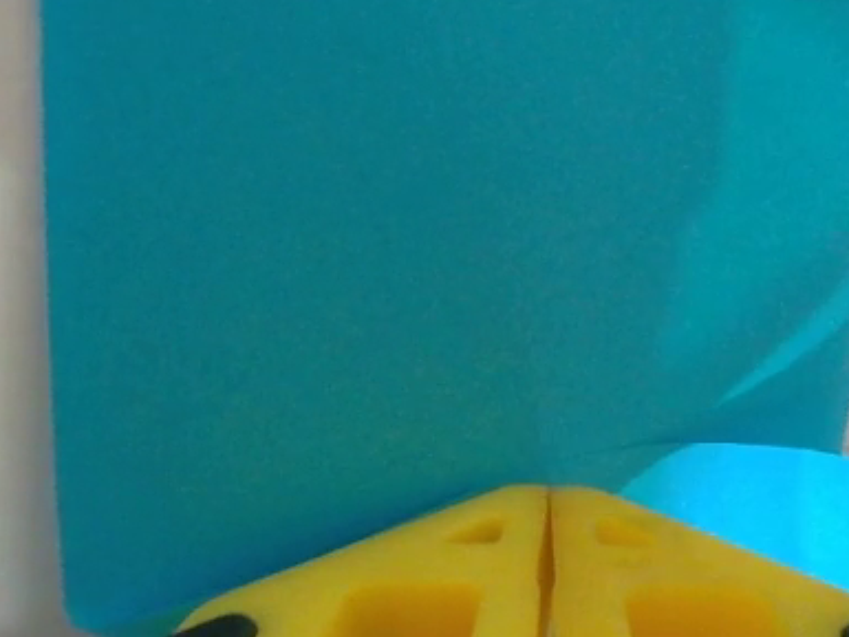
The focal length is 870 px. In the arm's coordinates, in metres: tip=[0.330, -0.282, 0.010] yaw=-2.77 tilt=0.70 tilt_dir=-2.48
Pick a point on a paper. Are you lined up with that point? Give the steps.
Paper: at (501, 135)
Spot straight below the gripper: (548, 532)
Offset right in the picture ≈ -0.007 m
Offset up in the picture ≈ 0.045 m
Picture right, in the arm's axes = (cos(yaw), sin(yaw)) = (cos(-2.77), sin(-2.77)) = (-0.932, -0.363)
Picture up, in the arm's axes = (-sin(yaw), cos(yaw)) = (0.363, -0.932)
Move = offset right * picture right + offset up * picture up = -0.007 * (-0.932, -0.363) + 0.045 * (0.363, -0.932) = (0.023, -0.039) m
New position = tip + move = (0.330, -0.282) + (0.023, -0.039) = (0.353, -0.321) m
Distance to move = sqrt(0.023^2 + (-0.039)^2) = 0.045 m
Lined up (within 0.02 m)? 0.045 >= 0.02, so no
